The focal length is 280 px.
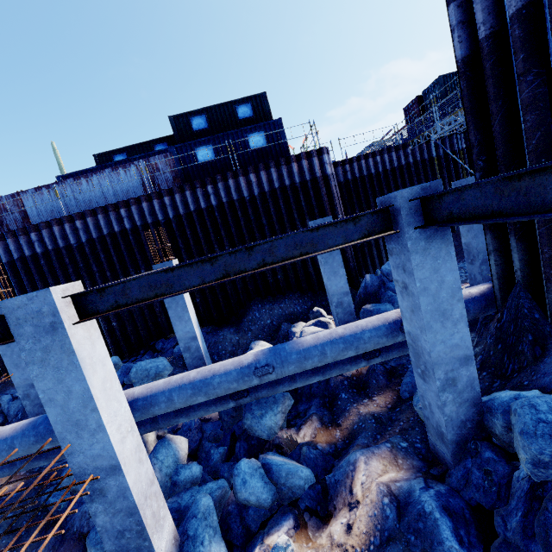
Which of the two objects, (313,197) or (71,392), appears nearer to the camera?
(71,392)

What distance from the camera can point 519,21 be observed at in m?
3.82

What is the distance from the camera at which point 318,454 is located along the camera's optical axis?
19.6ft

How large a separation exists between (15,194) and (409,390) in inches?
763

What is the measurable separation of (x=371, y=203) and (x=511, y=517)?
1619cm

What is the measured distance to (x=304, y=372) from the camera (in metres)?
6.45

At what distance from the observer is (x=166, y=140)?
19.0 m

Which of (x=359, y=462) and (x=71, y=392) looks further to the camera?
(x=359, y=462)

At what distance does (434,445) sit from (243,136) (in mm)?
15070

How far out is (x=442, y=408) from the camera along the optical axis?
3918mm

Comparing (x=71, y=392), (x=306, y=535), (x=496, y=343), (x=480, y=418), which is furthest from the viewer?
(x=496, y=343)

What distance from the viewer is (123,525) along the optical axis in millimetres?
3742

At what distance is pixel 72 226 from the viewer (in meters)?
12.3

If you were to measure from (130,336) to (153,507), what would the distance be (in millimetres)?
10328

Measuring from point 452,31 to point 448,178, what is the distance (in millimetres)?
15120

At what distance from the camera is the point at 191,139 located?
55.2 ft

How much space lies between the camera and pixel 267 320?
491 inches

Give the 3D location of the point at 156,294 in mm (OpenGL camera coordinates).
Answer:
(-1590, -247, -3674)

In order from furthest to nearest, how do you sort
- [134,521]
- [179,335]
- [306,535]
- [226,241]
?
[226,241] > [179,335] > [306,535] > [134,521]

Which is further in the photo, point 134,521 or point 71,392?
point 134,521

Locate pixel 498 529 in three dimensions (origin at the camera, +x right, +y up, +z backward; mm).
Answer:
(2563, -2922, -3186)

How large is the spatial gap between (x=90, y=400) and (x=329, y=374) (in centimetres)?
476

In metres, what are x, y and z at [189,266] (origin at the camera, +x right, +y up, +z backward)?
(-1.15, 0.13, -3.66)
